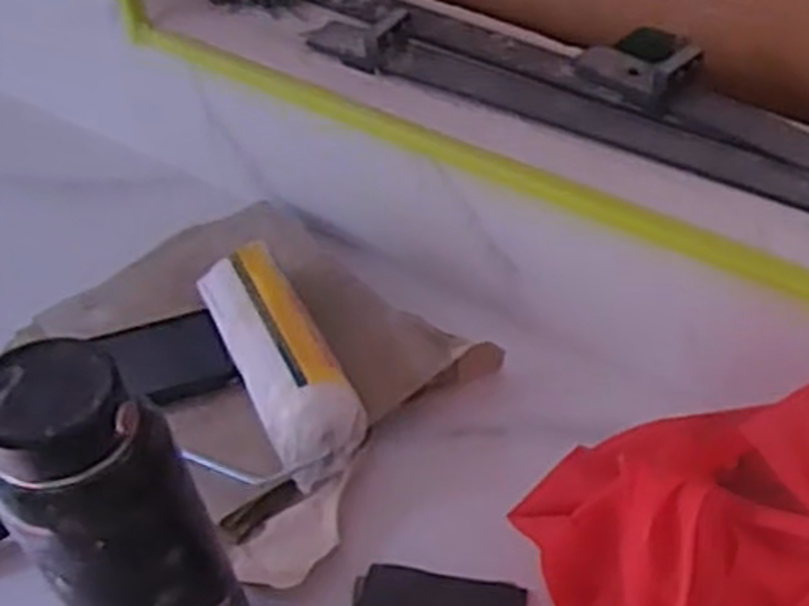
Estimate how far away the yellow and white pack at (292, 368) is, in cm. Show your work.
Edges: (233, 250), (338, 473)
Real size ≈ 18.6 cm
Size in pixels = √((338 − 233)² + (473 − 250)²) = 246 px
Focal length ≈ 1050 px
Depth = focal length × real size ÷ size in pixels = 1050 × 18.6 ÷ 246 = 79.4 cm
